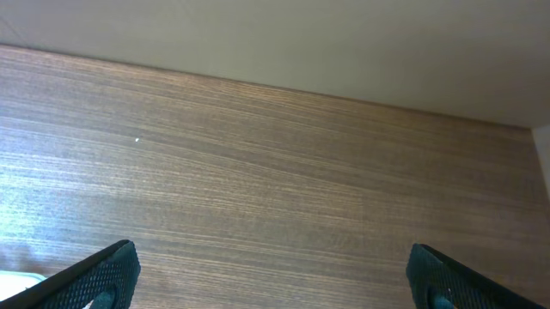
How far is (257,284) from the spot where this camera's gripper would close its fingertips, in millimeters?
252

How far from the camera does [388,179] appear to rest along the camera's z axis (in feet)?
1.284

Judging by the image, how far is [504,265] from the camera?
15.02 inches

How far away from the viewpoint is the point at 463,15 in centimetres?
26.1

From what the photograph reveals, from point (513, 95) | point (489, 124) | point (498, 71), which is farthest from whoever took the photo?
point (489, 124)

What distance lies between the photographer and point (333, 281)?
335 mm

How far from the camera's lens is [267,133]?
380mm

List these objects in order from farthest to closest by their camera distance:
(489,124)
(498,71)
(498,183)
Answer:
1. (489,124)
2. (498,183)
3. (498,71)

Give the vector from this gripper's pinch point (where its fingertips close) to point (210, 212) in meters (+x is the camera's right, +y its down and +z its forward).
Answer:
(-0.074, 0.036, 0.240)

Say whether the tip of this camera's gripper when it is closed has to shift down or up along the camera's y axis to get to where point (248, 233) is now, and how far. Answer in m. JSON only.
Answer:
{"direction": "down", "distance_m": 0.061}

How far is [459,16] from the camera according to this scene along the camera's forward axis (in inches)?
10.36

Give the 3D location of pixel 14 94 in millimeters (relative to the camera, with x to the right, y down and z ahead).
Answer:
(-315, -71, 336)

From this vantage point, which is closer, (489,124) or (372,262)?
(372,262)

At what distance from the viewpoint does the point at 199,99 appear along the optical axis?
378 mm

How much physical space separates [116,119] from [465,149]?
50.6cm

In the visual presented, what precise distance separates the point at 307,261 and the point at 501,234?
0.960ft

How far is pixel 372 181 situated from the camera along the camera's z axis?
0.386 m

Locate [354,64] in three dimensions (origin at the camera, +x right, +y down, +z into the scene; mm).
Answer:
(102, -110, 344)

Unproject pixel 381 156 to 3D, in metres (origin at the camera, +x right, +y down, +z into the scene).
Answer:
(0.156, 0.005, 0.401)

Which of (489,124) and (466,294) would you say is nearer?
(466,294)

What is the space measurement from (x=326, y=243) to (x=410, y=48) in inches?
9.78

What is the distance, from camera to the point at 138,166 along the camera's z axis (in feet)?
1.104

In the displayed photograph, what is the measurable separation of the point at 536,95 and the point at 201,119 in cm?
45.5

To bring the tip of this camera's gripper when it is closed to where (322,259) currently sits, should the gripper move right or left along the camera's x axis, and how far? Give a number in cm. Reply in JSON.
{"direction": "right", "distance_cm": 6.2}

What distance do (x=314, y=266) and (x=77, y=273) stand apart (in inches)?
12.03

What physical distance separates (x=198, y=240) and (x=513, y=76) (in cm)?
43.3
